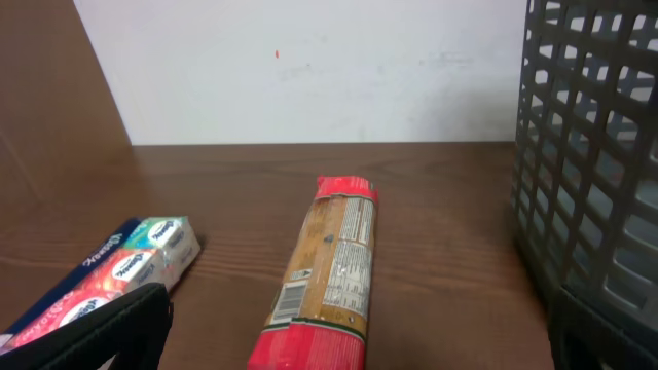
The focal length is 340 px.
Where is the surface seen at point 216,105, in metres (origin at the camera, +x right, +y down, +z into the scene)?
(-0.219, -0.153, 0.635)

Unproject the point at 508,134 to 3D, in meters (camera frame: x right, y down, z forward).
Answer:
(0.309, -0.090, 0.580)

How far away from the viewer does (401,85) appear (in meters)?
0.564

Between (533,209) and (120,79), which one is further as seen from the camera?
(120,79)

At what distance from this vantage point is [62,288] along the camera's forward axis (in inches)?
11.29

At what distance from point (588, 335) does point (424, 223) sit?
13.81 inches

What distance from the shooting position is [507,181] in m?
0.478

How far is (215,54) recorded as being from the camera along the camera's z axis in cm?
58.3

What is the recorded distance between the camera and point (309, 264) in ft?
1.066

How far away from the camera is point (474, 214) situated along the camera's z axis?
42.0 cm

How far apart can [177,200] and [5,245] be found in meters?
0.219

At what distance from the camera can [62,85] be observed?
56.1 centimetres

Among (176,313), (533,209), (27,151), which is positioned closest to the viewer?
(533,209)

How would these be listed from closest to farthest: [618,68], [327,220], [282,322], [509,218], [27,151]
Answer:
1. [618,68]
2. [282,322]
3. [327,220]
4. [509,218]
5. [27,151]

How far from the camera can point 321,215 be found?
0.392 meters

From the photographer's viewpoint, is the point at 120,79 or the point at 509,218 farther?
the point at 120,79

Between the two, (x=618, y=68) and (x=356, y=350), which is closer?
(x=618, y=68)

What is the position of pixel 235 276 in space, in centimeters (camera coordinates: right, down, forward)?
(-10.3, 9.9, 36.2)

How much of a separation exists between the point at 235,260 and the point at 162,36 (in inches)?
17.31

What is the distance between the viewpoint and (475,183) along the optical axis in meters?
0.480

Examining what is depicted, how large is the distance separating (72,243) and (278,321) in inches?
13.32

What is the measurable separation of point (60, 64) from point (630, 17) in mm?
729

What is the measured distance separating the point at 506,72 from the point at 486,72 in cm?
3.0
